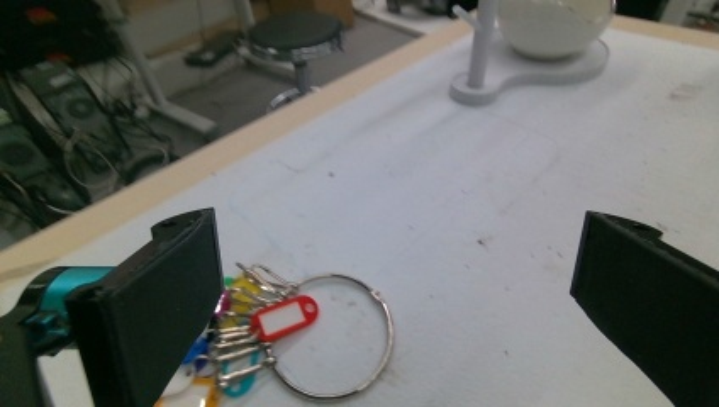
For this image, determine the depth of pixel (355, 209). A rough figure will do.
328 millimetres
Please estimate how far pixel (407, 233) lies from pixel (646, 209). A rough figure will do.
203 millimetres
Give me the range from the camera to pixel (465, 168). A rough figure will do.
358 millimetres
Camera distance of pixel (492, 95)? A rough figure will do.
437 millimetres
In the actual world, pixel (355, 209) is how far from pixel (492, 95)? A rough figure will do.
237 millimetres
Which is the more distant of pixel (338, 38) and pixel (407, 233)?
Pixel (338, 38)
